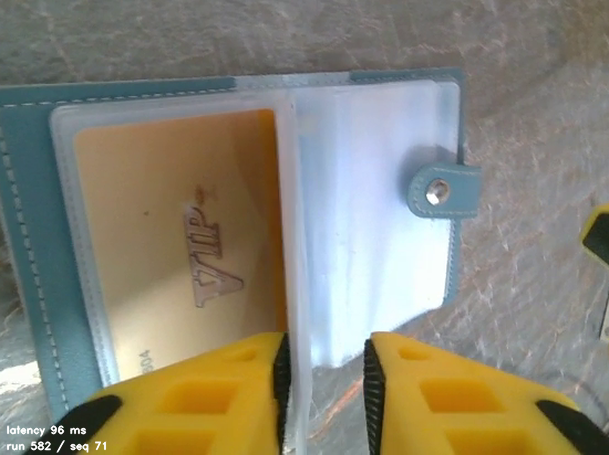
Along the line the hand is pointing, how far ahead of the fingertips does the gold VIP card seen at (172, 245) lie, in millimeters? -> About 25 millimeters
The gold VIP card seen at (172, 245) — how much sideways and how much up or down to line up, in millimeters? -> Left by 40 millimeters / up by 10 millimeters
